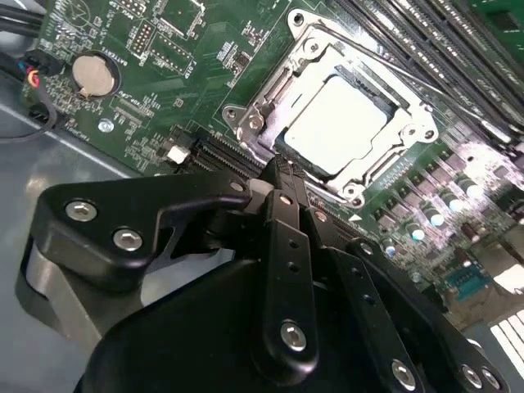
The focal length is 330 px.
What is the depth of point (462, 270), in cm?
22.9
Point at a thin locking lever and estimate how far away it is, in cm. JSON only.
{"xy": [390, 65], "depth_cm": 15.8}
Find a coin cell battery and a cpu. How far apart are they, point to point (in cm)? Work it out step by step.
Coin cell battery: pixel (92, 74), depth ≈ 15.8 cm
Cpu: pixel (336, 124), depth ≈ 16.8 cm
Gap across the image ≈ 12.3 cm
Depth gap = 16.8 - 15.8 = 1.0 cm
Straight-line distance = √(gap across the image² + depth gap²) = √(12.3² + 1.0²) = 12.3 cm
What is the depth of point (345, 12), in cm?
14.6
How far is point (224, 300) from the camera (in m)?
0.07
